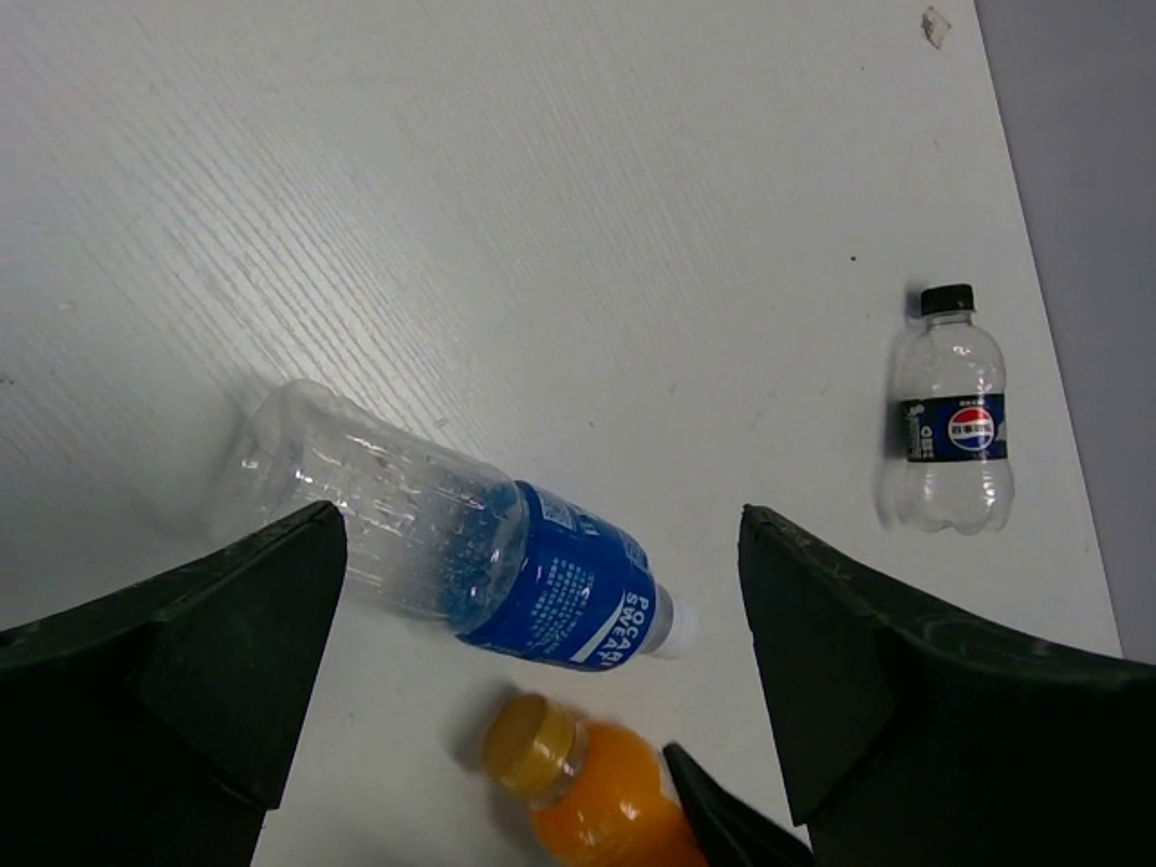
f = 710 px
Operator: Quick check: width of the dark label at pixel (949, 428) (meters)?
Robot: 0.038 meters.
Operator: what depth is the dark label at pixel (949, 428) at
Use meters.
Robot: 0.430 meters.
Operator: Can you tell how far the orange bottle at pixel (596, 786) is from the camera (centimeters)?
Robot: 30.2 centimeters.
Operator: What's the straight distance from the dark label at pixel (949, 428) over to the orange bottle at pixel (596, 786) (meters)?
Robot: 0.298 meters.
